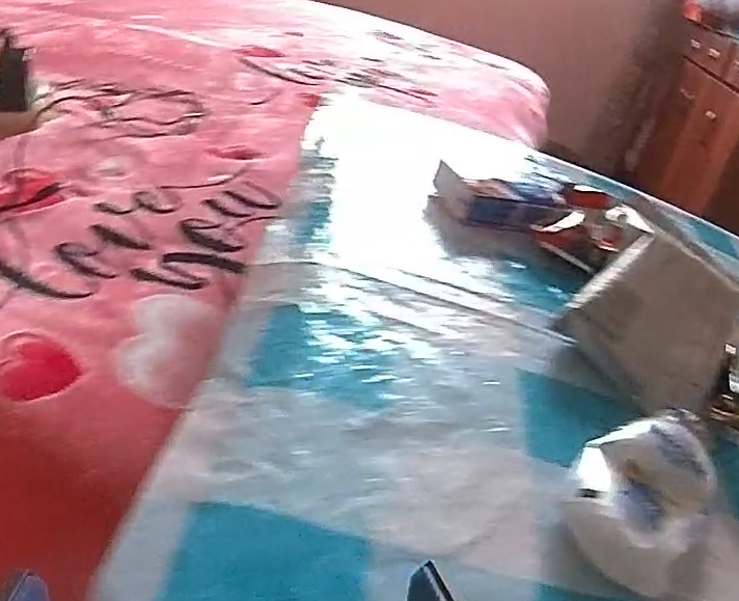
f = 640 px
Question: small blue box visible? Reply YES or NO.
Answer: YES

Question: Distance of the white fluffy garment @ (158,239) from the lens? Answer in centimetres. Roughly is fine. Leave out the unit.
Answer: No white fluffy garment in view

